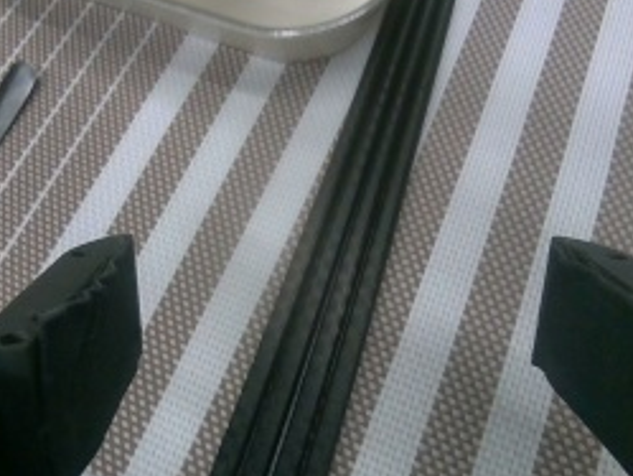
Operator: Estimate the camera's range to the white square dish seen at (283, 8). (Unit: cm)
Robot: 16.6
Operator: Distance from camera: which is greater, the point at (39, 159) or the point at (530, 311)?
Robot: point at (39, 159)
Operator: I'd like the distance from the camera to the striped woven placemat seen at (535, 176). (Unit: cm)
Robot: 14.5
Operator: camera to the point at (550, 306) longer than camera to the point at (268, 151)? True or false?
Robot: false
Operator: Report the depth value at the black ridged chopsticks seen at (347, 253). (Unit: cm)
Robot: 13.7
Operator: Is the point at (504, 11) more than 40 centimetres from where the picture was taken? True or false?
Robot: false
